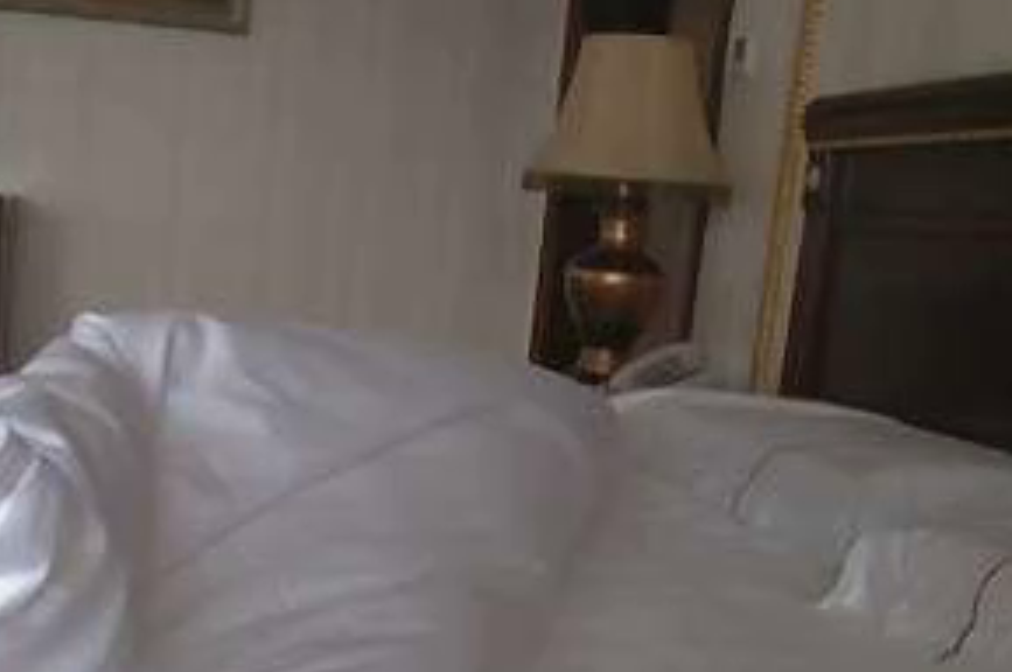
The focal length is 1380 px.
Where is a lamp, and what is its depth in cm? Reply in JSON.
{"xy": [632, 127], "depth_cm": 276.3}
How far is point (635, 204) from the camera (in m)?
2.912
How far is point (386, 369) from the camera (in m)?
1.087
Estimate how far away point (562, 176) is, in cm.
285.2
